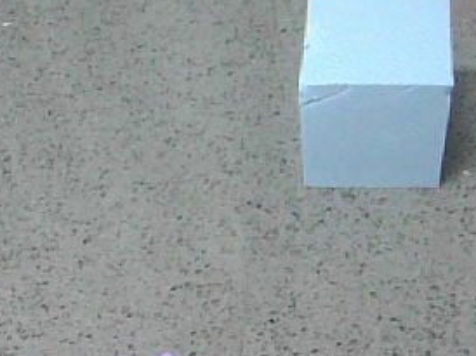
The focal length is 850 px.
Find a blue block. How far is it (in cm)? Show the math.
Location: (376, 65)
Opposite edges: (299, 89), (450, 89)
Apparent size = 450 - 299 = 151 px
Physical size ≈ 5.9 cm
Distance = focal length × physical size / apparent size = 850 × 5.9 / 151 = 33.2 cm
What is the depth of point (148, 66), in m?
0.457
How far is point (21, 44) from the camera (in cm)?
48.3
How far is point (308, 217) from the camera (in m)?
0.381
